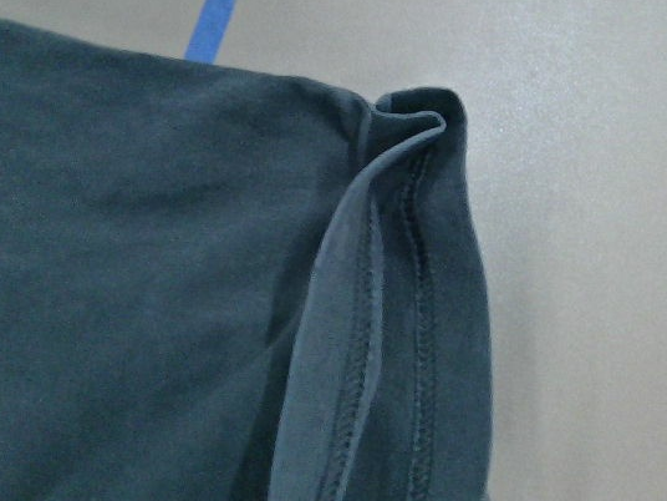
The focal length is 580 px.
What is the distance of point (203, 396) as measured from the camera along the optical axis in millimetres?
162

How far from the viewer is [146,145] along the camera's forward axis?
0.582 feet

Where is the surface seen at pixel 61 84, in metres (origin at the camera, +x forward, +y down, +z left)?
(0.179, -0.051, 0.084)

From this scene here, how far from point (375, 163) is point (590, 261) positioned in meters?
0.083

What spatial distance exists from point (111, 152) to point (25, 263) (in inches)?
1.59

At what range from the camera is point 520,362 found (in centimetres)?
18.5

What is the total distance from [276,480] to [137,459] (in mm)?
38

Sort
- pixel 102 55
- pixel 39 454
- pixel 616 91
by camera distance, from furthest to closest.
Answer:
pixel 616 91 → pixel 102 55 → pixel 39 454

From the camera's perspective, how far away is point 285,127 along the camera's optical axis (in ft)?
0.602

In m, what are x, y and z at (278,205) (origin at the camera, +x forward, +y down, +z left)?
(0.179, -0.014, 0.017)

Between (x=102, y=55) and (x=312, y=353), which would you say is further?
(x=102, y=55)

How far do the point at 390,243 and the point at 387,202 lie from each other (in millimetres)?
13

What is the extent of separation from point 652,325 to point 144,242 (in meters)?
0.167

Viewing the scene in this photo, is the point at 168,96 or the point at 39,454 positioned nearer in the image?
the point at 39,454

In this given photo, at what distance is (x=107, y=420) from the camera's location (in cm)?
15.7

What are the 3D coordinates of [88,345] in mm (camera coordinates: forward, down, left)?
(160, 26, 67)

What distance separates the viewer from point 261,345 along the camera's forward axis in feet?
0.547

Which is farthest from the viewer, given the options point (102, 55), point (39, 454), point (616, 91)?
point (616, 91)

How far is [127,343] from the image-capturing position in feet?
0.526

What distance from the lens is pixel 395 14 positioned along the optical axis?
0.200 meters

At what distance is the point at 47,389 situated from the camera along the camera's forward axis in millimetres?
156

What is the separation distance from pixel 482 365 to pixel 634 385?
64 mm
